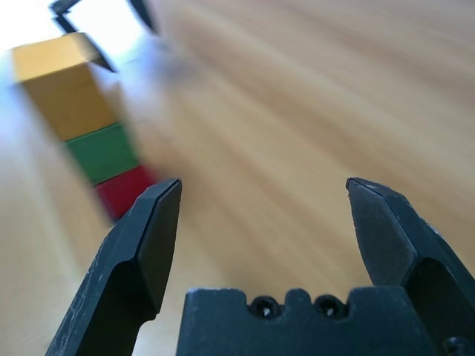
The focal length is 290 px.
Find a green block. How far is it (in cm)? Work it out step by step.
Position in the image: (102, 151)
Edge pixels: (79, 164), (128, 141)
Apparent size = √((128 - 79)² + (164 - 141)²) = 54 px
Actual size ≈ 3.2 cm
Depth = focal length · actual size / apparent size = 290 · 3.2 / 54 = 17.2 cm
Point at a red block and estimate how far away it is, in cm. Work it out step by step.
Position in the image: (119, 192)
Edge pixels: (103, 204), (151, 174)
Apparent size = √((151 - 103)² + (204 - 174)²) = 57 px
Actual size ≈ 3.9 cm
Depth = focal length · actual size / apparent size = 290 · 3.9 / 57 = 19.8 cm
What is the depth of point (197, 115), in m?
0.297
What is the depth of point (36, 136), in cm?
28.0
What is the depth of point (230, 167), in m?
0.250
